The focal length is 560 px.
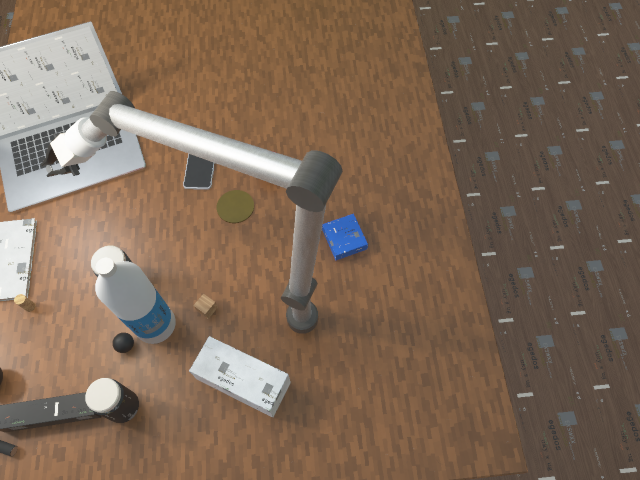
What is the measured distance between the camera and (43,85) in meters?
1.401

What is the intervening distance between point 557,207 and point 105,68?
181.3cm

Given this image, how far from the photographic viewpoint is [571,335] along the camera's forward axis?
2106mm

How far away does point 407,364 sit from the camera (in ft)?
3.865

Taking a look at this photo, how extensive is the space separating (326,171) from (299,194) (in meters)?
0.043

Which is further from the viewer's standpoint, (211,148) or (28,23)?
(28,23)

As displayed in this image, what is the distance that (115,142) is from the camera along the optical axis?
142.7 cm

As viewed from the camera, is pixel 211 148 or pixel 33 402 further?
pixel 33 402

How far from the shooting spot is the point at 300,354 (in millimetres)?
1190

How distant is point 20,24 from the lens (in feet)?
5.358

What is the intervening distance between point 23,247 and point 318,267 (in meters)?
0.679

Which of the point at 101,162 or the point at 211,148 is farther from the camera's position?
the point at 101,162

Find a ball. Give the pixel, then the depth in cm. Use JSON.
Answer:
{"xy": [123, 342], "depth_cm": 116.4}

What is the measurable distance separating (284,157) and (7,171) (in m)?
0.992

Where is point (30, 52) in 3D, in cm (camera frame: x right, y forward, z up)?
(-69.4, 135.4, 45.0)

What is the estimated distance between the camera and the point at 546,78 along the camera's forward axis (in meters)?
2.664

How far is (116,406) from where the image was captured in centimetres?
104.3

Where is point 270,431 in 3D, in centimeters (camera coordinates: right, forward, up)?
(-9.8, 112.1, -38.0)
